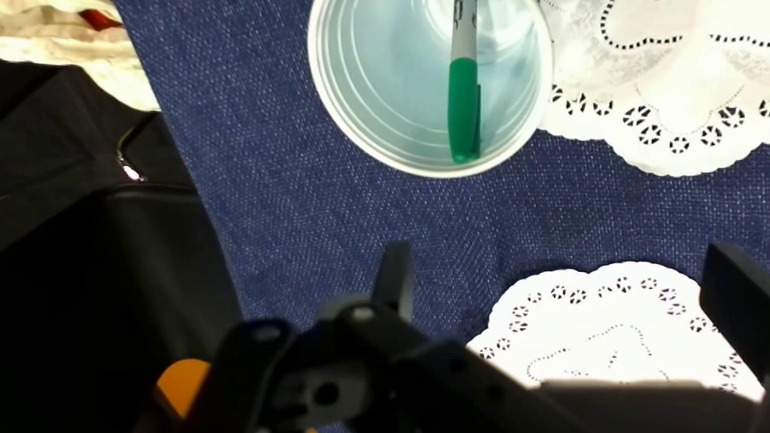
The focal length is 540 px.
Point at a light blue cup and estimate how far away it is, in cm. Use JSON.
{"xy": [380, 83], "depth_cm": 24.6}
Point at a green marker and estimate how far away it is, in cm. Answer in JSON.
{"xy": [464, 56], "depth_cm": 24.6}
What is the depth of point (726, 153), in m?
0.320
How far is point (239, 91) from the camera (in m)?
0.367
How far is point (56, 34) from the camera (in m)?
0.524
